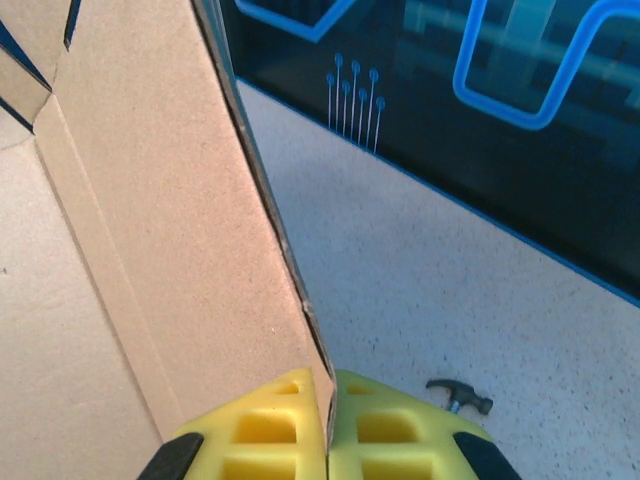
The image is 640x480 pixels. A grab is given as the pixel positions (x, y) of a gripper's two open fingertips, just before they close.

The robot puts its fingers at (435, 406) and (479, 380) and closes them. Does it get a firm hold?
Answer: Yes

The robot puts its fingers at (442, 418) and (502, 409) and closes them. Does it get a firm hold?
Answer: No

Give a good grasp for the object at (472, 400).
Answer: [[458, 419], [465, 377]]

